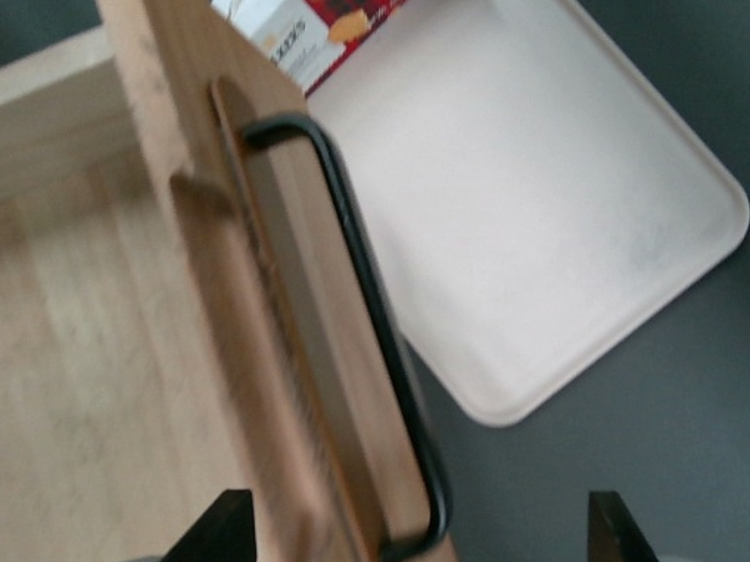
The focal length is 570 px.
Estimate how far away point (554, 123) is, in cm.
44.2
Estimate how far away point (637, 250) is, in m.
0.43
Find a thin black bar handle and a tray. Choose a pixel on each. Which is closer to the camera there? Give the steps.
Thin black bar handle: at (261, 134), depth ≈ 20.5 cm
Tray: at (542, 202), depth ≈ 44.6 cm
Comparison: 20.5 < 44.6
Answer: thin black bar handle
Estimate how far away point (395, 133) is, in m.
0.46
